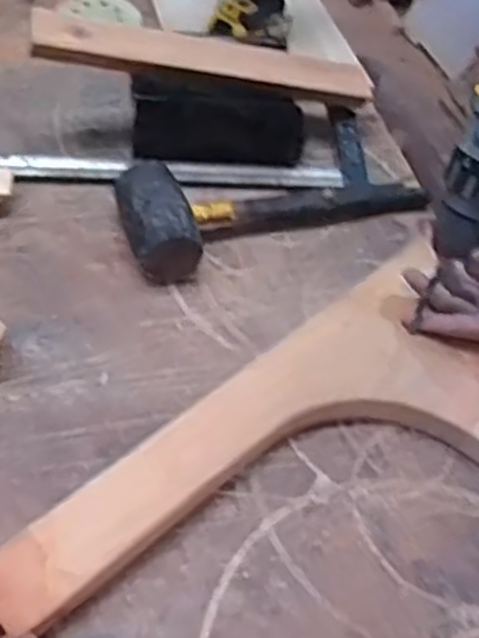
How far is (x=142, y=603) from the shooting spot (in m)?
0.605

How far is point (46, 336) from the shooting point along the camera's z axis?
724mm

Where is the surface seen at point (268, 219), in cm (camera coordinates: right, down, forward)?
(3.0, -10.6, 83.2)

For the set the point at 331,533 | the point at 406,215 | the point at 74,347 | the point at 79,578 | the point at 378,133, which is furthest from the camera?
the point at 378,133

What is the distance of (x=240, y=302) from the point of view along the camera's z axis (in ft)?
2.560

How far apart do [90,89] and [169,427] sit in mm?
516

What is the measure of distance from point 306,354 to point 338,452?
0.275ft

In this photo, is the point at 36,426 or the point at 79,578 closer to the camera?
the point at 79,578

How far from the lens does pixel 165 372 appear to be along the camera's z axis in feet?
2.368

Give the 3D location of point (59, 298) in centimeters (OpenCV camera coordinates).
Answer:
(-17.4, -2.0, 75.2)

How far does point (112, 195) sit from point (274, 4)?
0.377 meters

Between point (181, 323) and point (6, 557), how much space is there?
0.889 feet

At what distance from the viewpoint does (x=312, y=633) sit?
0.613 m

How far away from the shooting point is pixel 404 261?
0.797 m

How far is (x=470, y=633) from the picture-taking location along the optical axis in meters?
0.628

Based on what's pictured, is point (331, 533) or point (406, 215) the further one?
point (406, 215)

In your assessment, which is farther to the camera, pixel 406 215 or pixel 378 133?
pixel 378 133

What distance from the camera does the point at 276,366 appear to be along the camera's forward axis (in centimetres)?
69.2

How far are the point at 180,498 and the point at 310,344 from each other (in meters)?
0.173

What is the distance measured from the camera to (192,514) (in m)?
0.646

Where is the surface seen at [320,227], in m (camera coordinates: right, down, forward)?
(0.086, -0.099, 0.854)

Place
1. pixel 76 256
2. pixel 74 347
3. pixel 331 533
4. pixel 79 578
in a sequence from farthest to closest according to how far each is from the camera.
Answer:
1. pixel 76 256
2. pixel 74 347
3. pixel 331 533
4. pixel 79 578

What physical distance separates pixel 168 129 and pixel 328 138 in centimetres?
20.6
